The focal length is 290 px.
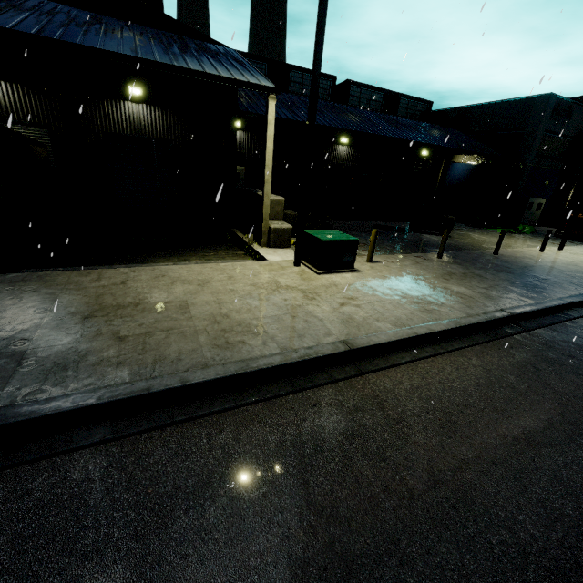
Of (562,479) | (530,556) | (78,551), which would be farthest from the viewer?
(562,479)

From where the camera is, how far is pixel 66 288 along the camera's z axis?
6.59 m

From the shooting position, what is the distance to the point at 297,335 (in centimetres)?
559

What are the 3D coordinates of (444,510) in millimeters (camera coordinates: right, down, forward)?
(1627, 2335, 3107)

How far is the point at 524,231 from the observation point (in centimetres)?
2323

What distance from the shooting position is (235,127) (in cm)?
1533

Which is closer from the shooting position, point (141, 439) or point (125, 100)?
point (141, 439)

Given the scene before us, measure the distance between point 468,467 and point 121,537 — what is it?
385 cm

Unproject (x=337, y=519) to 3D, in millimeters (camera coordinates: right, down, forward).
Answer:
(463, 2296, 2934)

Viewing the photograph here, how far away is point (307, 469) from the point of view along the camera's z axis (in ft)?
11.1

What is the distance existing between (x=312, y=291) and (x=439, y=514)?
5.32 m

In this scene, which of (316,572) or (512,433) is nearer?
(316,572)

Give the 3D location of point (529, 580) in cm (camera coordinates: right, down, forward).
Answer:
(214, 259, 261)

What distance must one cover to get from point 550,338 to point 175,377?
8.39 meters

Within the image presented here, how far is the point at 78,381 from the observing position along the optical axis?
157 inches

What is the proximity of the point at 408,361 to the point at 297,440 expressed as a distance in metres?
2.83

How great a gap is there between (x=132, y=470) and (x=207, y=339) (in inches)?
90.8

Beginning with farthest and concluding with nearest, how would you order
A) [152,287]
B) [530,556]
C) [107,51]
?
1. [107,51]
2. [152,287]
3. [530,556]

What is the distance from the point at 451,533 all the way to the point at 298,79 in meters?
29.3

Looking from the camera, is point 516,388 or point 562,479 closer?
point 562,479

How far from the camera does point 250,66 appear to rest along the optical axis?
11.9 meters

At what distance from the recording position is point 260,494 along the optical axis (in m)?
3.09

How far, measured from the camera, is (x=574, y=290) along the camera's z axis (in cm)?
987
